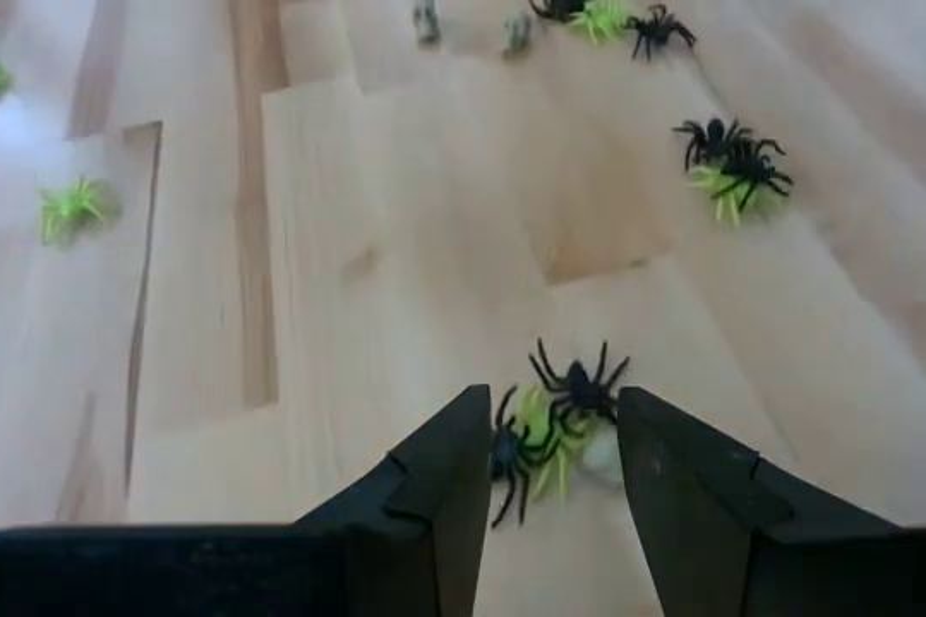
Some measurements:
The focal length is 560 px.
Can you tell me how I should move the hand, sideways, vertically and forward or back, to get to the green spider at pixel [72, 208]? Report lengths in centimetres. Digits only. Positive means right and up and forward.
-17.6, +2.2, +11.4
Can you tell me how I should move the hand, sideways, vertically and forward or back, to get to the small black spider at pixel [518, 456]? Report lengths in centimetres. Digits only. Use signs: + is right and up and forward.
-0.7, -3.0, +2.8
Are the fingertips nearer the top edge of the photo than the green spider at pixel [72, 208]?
no
